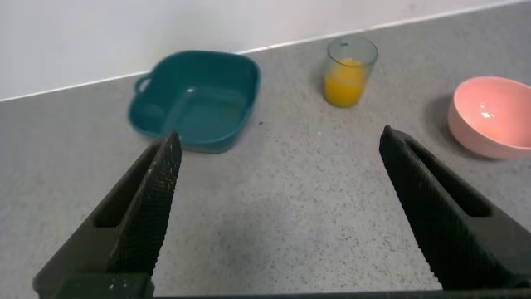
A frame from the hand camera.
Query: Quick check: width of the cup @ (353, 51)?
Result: 7.2 cm
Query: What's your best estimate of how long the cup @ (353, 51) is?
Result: 12.8 cm
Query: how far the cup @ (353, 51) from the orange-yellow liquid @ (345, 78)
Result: 6.8 cm
